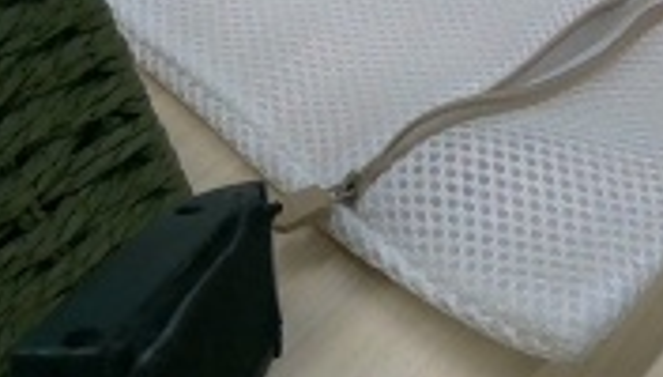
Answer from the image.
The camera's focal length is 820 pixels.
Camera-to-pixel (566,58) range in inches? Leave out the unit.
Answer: 9.9
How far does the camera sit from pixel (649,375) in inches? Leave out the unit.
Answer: 7.4
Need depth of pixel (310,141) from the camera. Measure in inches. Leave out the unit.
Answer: 9.7
